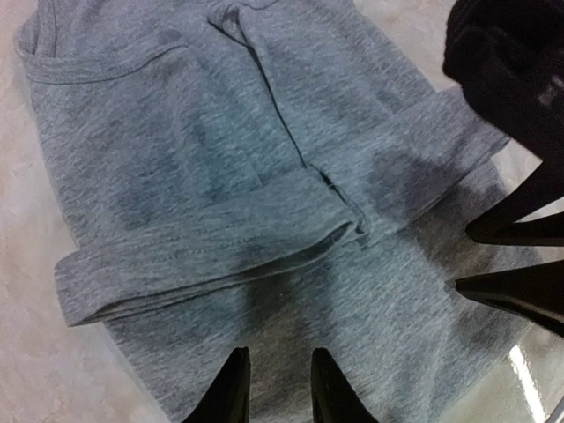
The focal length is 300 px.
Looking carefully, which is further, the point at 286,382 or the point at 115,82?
the point at 115,82

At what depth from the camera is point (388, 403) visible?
116 mm

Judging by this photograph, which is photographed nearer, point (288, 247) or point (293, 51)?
point (288, 247)

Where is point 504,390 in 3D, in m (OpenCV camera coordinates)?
(0.153, 0.125, 0.137)

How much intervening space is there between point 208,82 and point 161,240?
87 mm

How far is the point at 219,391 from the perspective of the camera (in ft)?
0.216

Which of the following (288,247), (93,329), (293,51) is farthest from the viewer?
(293,51)

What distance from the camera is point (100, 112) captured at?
0.142 meters

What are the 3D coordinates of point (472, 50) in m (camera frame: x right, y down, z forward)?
(0.031, -0.025, 0.037)

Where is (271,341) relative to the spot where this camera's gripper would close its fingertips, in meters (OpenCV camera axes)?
(-0.004, 0.004, 0.026)

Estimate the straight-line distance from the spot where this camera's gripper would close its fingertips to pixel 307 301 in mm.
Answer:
36

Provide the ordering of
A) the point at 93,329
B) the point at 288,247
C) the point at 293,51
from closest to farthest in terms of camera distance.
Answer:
the point at 288,247, the point at 93,329, the point at 293,51

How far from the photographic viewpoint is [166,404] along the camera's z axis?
0.340 feet

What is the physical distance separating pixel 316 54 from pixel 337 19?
0.030 m

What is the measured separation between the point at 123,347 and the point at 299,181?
0.338 feet

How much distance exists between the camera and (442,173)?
133mm

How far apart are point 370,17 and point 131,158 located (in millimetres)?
175

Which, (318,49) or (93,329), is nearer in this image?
(93,329)

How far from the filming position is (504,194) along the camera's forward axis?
0.476 feet

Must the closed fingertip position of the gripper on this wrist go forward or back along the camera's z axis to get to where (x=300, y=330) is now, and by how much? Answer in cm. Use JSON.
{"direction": "forward", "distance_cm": 2.9}

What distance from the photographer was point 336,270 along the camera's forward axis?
129mm

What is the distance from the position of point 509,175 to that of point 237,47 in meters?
0.193

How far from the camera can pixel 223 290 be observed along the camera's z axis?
0.120 metres

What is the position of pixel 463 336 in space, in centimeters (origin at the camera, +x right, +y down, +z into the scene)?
(9.7, 6.8, 12.7)

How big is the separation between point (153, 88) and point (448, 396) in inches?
8.97

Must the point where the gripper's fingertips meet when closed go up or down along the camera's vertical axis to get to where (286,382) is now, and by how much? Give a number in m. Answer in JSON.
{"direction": "down", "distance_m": 0.024}

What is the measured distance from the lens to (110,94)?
0.472 feet
